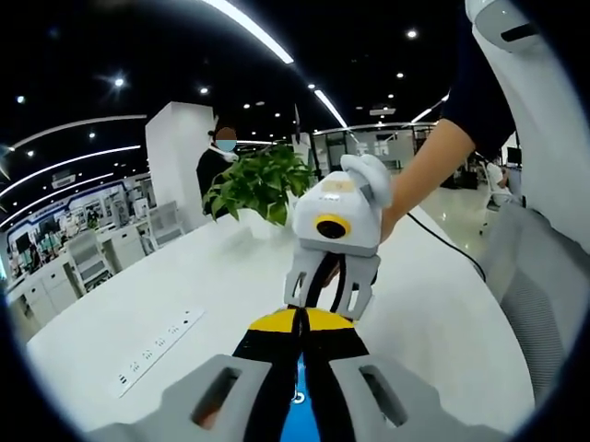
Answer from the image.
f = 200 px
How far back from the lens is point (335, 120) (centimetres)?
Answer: 516.1 centimetres.
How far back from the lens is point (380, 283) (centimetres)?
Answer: 35.0 centimetres.
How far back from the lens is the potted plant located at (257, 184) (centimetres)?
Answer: 58.5 centimetres.
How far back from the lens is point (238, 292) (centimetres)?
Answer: 40.0 centimetres.
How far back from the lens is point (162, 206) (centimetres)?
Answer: 201.8 centimetres.
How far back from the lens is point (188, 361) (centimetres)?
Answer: 21.1 centimetres.
